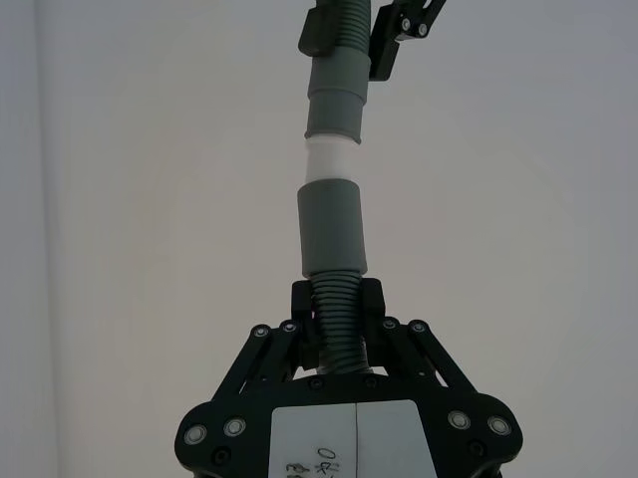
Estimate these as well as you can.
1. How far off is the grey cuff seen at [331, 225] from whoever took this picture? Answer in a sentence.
In this image, the depth of the grey cuff seen at [331, 225] is roughly 0.165 m.
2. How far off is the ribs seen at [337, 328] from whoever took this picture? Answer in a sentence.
In this image, the depth of the ribs seen at [337, 328] is roughly 0.158 m.
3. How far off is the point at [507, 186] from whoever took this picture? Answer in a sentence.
In this image, the depth of the point at [507, 186] is roughly 0.478 m.
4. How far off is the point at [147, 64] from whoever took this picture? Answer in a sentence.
In this image, the depth of the point at [147, 64] is roughly 0.449 m.
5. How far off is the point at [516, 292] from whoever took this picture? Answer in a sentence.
In this image, the depth of the point at [516, 292] is roughly 0.484 m.
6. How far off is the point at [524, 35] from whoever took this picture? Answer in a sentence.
In this image, the depth of the point at [524, 35] is roughly 0.468 m.
